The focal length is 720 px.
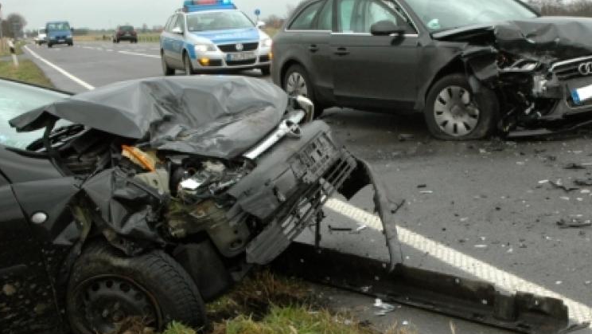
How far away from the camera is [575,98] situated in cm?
694

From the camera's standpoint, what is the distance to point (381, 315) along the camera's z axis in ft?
12.3

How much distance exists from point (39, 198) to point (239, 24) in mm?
15296

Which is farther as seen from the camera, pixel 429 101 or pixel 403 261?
pixel 429 101

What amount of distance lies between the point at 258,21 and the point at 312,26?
31.1 feet

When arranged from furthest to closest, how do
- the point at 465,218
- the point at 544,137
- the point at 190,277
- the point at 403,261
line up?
1. the point at 544,137
2. the point at 465,218
3. the point at 403,261
4. the point at 190,277

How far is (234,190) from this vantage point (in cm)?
336

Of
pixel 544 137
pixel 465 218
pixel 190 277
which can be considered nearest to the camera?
pixel 190 277

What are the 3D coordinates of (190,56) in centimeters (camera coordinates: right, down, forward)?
(-250, -261, 1723)

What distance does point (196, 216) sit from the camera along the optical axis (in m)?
3.38

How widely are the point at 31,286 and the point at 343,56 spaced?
606 cm

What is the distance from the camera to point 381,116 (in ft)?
32.4

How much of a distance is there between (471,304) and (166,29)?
1720 cm

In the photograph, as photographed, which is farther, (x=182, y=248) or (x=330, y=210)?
(x=330, y=210)

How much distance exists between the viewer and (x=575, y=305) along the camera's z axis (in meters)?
3.68

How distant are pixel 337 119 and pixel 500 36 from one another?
11.1 ft

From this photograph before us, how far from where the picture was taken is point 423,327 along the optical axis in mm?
3588

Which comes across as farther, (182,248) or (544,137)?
(544,137)

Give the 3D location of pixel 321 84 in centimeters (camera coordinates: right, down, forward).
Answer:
(33, -106, 930)

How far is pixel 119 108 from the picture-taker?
12.4 feet

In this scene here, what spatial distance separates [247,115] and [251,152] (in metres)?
0.50

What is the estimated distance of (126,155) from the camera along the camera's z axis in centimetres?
362

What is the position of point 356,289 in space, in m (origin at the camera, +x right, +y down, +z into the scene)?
(0.34, 0.69, 4.04)
